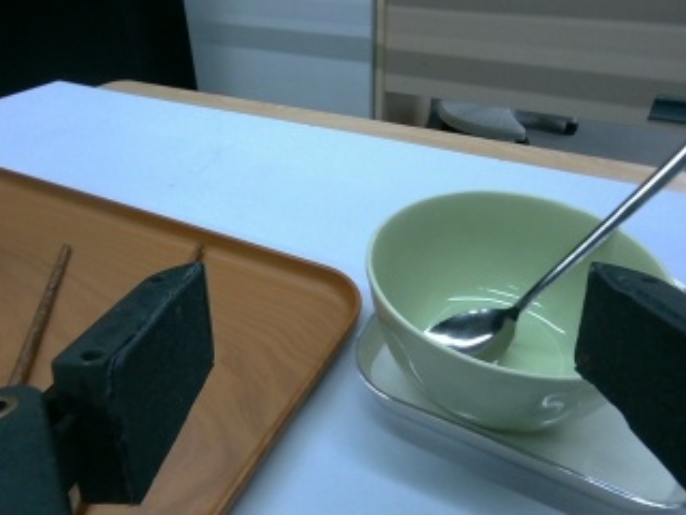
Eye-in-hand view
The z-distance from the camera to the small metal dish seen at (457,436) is 7.5 inches.
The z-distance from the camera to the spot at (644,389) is 3.1 inches.
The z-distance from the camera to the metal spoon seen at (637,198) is 8.0 inches.
